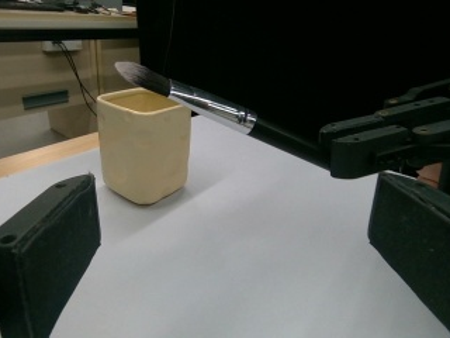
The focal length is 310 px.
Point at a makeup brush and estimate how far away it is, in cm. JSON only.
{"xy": [210, 106], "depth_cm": 14.3}
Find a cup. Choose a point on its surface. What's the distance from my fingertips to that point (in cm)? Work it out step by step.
Where the fingertips would meet: at (227, 189), depth: about 11.4 cm
Cup: at (144, 123), depth: about 28.7 cm
Forward = object depth - fingertip depth = 28.7 - 11.4 = 17.3 cm
Right of the fingertips: about -6.3 cm
Down from the fingertips: about -5.0 cm
Distance = sqrt(forward^2 + right^2 + down^2) = sqrt(17.3^2 + (-6.3)^2 + (-5.0)^2) = 19.1 cm
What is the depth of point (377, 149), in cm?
16.0
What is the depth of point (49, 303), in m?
0.07
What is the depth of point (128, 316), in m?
0.22
